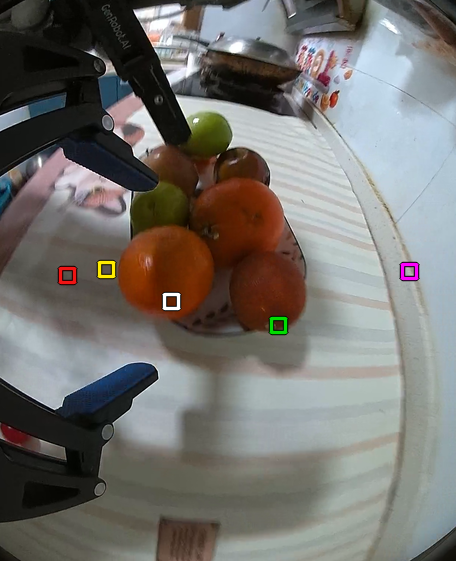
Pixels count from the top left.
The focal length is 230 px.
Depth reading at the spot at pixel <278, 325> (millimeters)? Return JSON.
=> {"estimate_mm": 141}
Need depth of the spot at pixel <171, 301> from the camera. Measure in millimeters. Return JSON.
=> {"estimate_mm": 130}
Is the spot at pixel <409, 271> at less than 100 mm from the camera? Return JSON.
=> {"estimate": false}
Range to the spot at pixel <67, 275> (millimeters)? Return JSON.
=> {"estimate_mm": 185}
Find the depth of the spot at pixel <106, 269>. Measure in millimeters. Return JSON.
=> {"estimate_mm": 197}
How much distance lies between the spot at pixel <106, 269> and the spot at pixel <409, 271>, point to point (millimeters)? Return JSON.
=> {"estimate_mm": 350}
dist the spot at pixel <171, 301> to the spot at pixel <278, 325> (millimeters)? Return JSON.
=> {"estimate_mm": 66}
